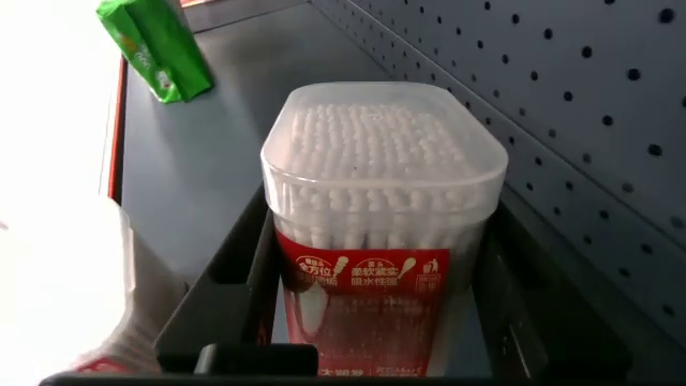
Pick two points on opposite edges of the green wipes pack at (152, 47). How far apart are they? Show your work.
True size ≈ 7.1 cm
Endpoints: (129, 63), (184, 25)
Apparent size = √((184 − 129)² + (63 − 25)²) = 67 px
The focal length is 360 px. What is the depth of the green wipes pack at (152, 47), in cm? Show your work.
Distance = focal length × true size ÷ apparent size = 360 × 7.1 ÷ 67 = 38.1 cm
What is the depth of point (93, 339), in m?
0.14
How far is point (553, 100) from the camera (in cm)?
21.1
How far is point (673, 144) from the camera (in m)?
0.16
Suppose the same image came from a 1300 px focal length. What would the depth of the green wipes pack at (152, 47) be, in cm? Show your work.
Distance = focal length × true size ÷ apparent size = 1300 × 7.1 ÷ 67 = 137.8 cm
